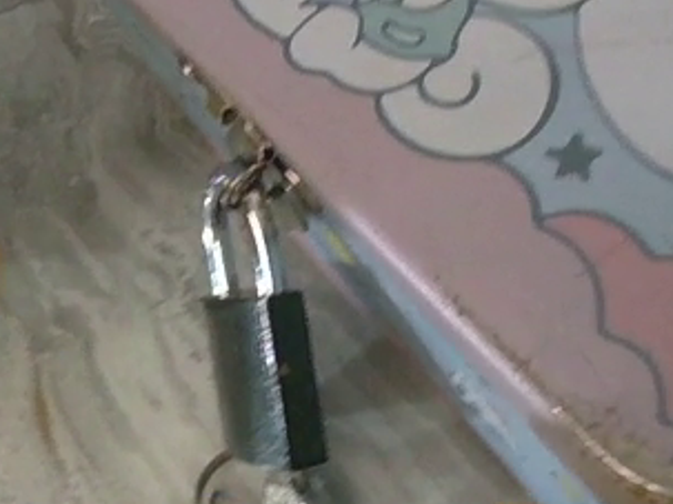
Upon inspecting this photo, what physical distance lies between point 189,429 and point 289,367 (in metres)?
0.042

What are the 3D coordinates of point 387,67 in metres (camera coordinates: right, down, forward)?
(0.006, -0.023, 0.106)

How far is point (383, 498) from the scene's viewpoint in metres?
0.155

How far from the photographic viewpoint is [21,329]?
191mm

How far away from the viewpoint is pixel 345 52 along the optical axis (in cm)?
10.9

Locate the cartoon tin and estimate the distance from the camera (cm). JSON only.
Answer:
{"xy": [591, 3], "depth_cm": 10.3}

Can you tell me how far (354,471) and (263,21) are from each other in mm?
84

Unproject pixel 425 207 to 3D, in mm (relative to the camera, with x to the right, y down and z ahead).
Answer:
(10, -5, 95)

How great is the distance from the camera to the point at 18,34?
0.238 m

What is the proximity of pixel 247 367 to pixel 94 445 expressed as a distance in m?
0.052

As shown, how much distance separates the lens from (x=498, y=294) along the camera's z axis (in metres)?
0.089

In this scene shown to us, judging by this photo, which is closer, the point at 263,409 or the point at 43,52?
the point at 263,409

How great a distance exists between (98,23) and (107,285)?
0.082m

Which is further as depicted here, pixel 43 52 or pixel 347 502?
pixel 43 52

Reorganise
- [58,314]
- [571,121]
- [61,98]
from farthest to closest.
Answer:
[61,98]
[58,314]
[571,121]

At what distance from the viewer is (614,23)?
100 millimetres

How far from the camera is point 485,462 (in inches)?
6.03

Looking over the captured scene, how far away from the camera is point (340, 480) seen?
15.8 centimetres
